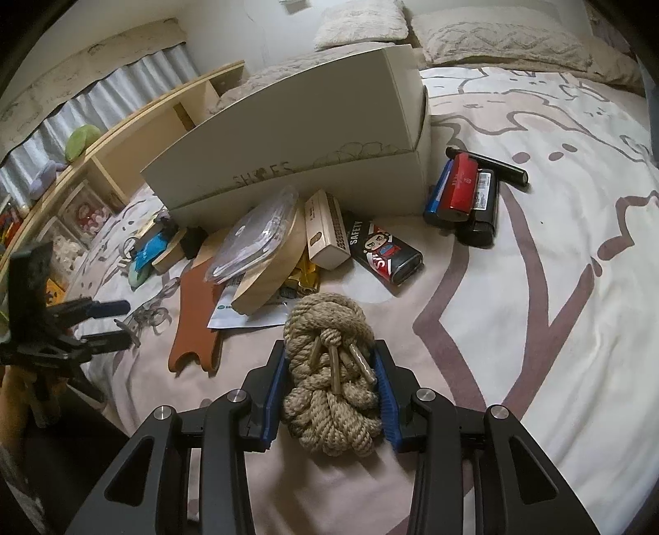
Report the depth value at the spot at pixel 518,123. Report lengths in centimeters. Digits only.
21.2
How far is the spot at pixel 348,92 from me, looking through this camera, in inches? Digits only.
4.6
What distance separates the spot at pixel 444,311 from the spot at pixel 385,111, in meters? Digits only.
0.116
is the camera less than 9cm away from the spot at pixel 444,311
no
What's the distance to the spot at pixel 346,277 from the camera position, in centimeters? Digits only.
15.4
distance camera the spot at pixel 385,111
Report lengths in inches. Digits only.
4.7
